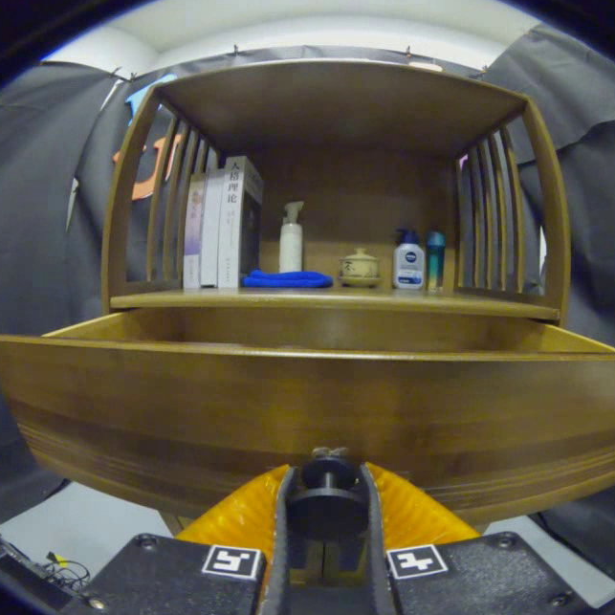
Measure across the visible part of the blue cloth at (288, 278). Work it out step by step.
Physical size ≈ 14.4 cm
Edges: (243, 278), (331, 278)
Apparent size = 331 - 243 = 88 px
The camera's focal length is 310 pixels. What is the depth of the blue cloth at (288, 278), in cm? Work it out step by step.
Distance = focal length · physical size / apparent size = 310 · 14.4 / 88 = 50.7 cm
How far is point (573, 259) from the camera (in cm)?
66.0
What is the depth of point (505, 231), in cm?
40.0
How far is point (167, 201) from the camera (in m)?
0.393
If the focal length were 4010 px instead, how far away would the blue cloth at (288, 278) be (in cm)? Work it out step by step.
Distance = focal length · physical size / apparent size = 4010 · 14.4 / 88 = 656.2 cm
